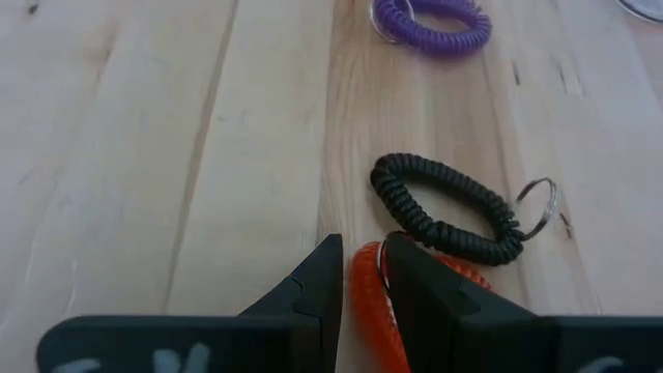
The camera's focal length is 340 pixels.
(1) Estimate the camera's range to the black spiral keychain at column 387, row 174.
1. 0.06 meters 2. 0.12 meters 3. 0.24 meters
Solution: 2
